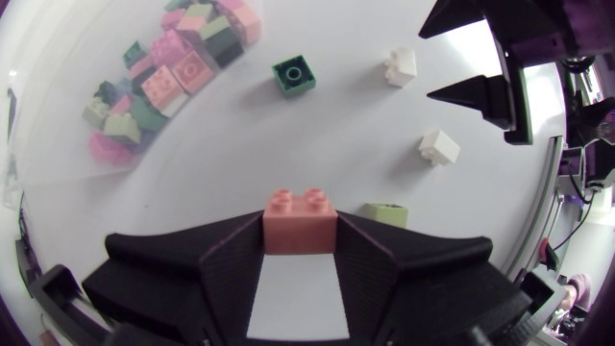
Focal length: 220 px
### Give me the depth of the spot at column 458, row 149. Say it as you would aloud.
Eighteen centimetres

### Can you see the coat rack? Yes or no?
No

### Find a salmon brick and give the pixel.
column 300, row 220

### Estimate the camera's range to the white brick at pixel column 401, row 67. Say it as you would aloud.
Eighteen centimetres

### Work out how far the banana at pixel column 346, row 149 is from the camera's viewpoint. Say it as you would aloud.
No banana visible

